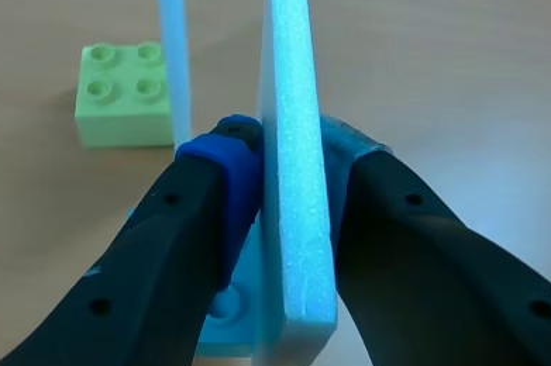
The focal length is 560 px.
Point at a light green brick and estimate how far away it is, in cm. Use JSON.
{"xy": [123, 109], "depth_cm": 17.8}
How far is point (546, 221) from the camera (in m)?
0.190
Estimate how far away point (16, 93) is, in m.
0.202
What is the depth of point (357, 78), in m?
0.221
